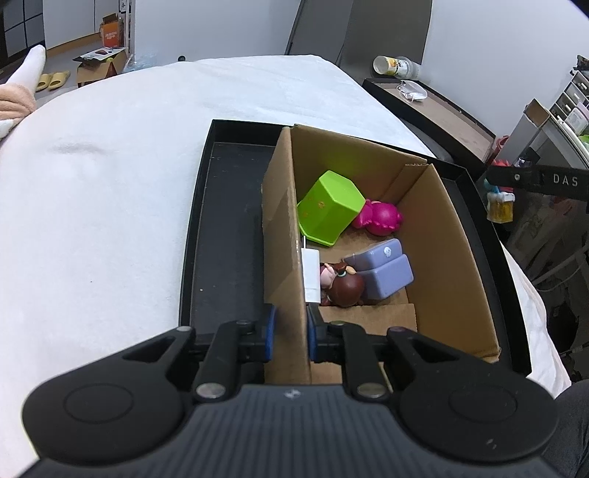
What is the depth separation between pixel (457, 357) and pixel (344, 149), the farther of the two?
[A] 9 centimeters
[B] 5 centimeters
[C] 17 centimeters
[C]
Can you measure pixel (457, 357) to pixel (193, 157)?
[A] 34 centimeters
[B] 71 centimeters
[A]
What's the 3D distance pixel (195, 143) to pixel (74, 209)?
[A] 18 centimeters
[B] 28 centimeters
[A]
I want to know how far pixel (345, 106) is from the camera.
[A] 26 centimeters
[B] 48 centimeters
[B]
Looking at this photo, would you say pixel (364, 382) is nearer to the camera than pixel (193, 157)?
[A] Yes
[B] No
[A]
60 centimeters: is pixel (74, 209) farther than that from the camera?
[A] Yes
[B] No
[B]
